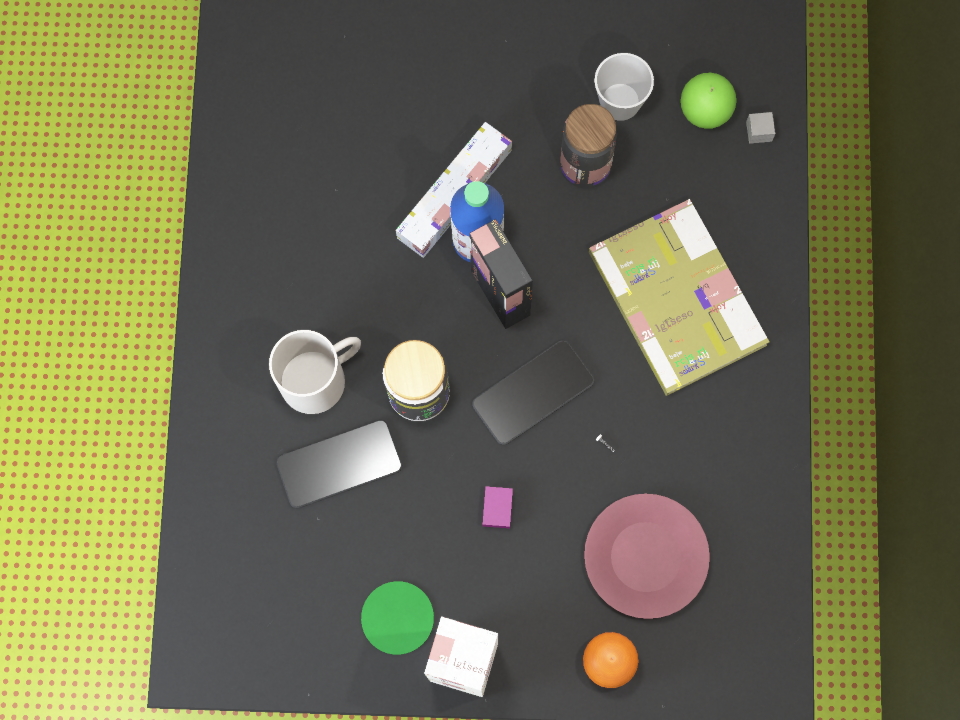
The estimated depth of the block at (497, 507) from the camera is 2.26 meters.
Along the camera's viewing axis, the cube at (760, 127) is 2.36 meters out.
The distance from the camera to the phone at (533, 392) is 2.30 meters.
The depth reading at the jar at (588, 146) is 2.24 meters.
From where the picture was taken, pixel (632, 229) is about 2.34 meters away.
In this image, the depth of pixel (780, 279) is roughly 2.35 meters.
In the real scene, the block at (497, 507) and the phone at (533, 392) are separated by 0.16 meters, point to point.
